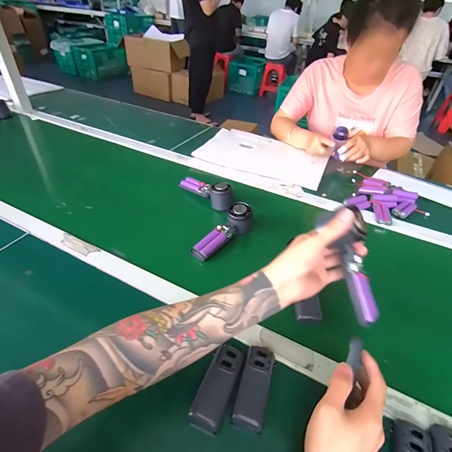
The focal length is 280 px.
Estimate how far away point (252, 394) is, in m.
0.373
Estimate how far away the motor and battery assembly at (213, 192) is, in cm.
71.7
